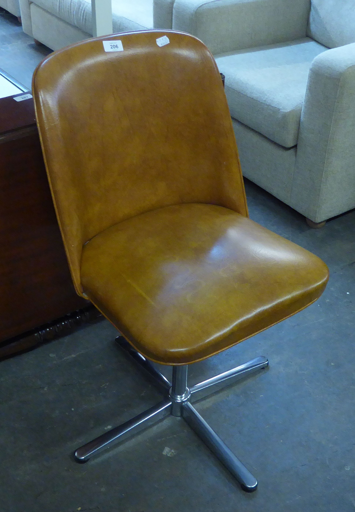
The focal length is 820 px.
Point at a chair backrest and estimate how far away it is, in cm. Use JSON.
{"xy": [133, 131], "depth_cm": 164.3}
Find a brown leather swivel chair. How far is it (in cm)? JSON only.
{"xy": [162, 215], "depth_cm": 174.1}
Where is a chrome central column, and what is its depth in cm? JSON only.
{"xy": [178, 389], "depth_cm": 177.3}
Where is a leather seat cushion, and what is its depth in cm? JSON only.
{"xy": [195, 279], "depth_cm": 156.8}
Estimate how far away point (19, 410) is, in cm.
182.2
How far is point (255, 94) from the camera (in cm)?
238.3
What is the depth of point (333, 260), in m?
2.29
